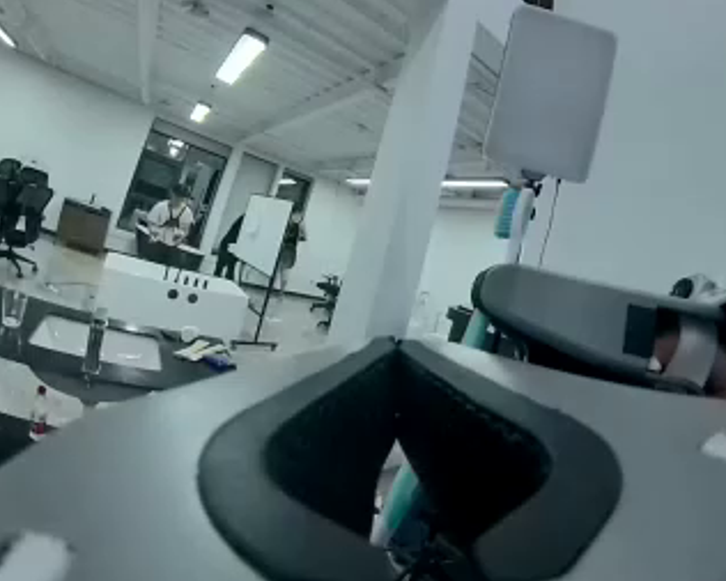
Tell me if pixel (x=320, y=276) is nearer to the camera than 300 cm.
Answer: nope
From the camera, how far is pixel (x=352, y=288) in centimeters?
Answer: 142
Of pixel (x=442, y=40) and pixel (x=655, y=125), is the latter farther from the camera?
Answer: yep
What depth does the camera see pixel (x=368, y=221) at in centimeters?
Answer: 139
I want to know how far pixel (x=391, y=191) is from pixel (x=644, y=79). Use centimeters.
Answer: 192
